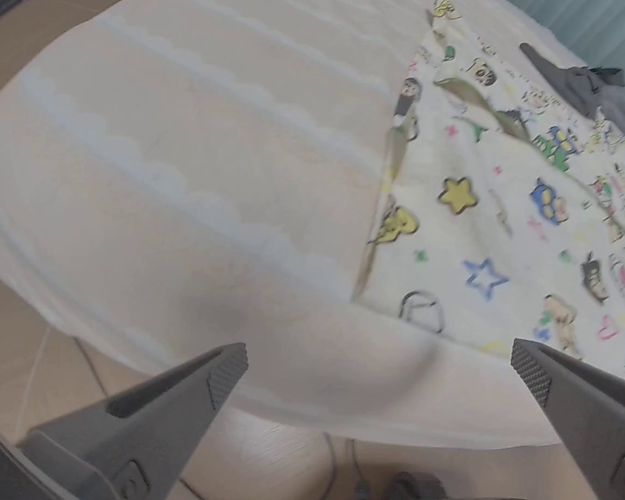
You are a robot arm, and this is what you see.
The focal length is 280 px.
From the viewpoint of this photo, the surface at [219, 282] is 13 cm away.
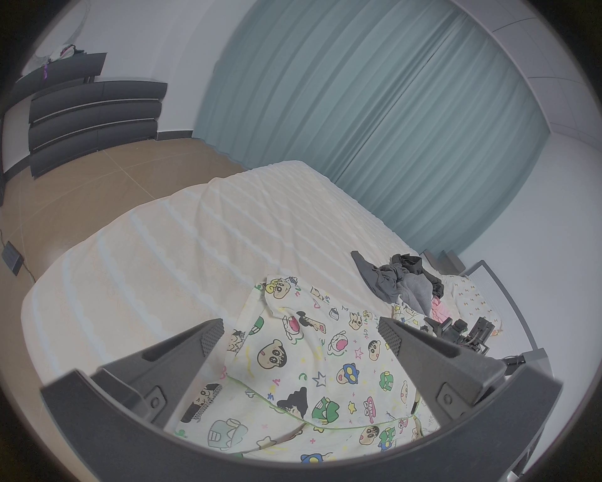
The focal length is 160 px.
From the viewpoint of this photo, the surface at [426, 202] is 129 cm away.
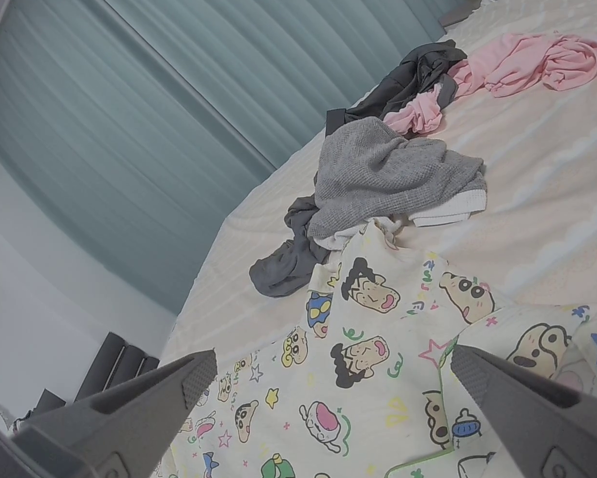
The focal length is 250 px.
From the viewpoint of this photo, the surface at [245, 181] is 153 cm away.
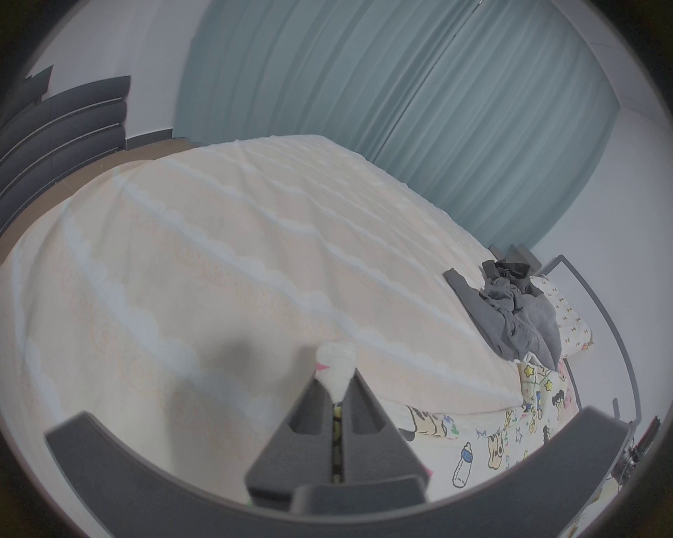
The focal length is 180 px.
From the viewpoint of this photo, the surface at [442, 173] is 103 cm away.
